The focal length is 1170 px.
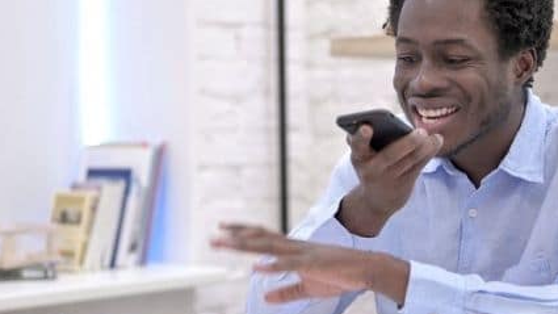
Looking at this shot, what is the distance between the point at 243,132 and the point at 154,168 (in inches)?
10.0

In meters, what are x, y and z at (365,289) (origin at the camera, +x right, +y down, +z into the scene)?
(0.10, 0.16, 1.40)

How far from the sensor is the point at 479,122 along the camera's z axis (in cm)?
164

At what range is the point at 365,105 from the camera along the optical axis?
282 centimetres

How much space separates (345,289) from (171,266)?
1.43 metres

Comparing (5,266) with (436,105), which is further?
(5,266)

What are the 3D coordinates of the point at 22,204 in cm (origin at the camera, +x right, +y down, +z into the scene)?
(-61, 11, 279)

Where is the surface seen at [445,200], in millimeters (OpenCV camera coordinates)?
(242, 63, 1701)

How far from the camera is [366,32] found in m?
2.81

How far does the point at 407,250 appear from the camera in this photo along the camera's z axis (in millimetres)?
1737

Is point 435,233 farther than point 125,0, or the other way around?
point 125,0

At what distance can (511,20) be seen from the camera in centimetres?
163

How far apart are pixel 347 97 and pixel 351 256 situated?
1552 mm

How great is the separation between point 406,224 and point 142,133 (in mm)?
1268

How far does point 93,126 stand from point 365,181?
154 centimetres

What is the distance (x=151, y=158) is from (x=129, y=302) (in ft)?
1.18

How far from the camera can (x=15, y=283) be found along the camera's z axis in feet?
8.15

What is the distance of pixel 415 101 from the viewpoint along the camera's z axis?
5.35ft

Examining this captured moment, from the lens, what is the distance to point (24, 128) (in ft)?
9.14

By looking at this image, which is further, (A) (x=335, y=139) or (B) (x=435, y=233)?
(A) (x=335, y=139)

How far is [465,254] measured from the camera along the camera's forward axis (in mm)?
1664
